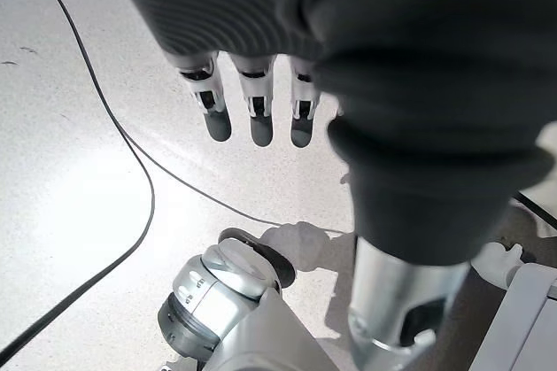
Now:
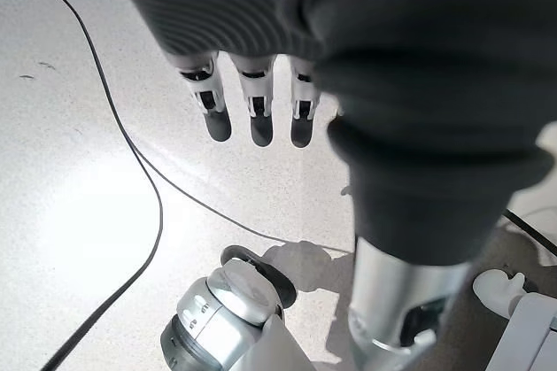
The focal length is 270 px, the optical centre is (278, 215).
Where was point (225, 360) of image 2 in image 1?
[222, 332]
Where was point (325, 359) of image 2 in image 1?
[325, 335]
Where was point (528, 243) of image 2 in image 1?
[526, 216]
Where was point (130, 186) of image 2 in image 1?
[122, 172]
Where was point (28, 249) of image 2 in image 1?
[24, 239]
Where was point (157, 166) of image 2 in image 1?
[148, 151]
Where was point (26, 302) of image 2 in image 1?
[25, 291]
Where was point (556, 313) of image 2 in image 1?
[554, 282]
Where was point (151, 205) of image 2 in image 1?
[142, 190]
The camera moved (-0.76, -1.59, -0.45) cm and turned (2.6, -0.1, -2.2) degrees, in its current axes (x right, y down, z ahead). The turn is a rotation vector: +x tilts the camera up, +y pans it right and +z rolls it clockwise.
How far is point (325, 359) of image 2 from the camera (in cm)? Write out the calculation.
In image 1: (325, 335)
Lens distortion: small
With the camera's turn undone = (325, 335) rotated by (-2.6, 0.1, 2.2) degrees = (322, 352)
Parallax in y = 352 - 359 = -7 px, too small to triangulate
Estimated depth ≈ 64.1 cm
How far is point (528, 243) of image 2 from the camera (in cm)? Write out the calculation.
In image 1: (526, 216)
Lens distortion: too large to triangulate
Estimated depth ≈ 73.0 cm
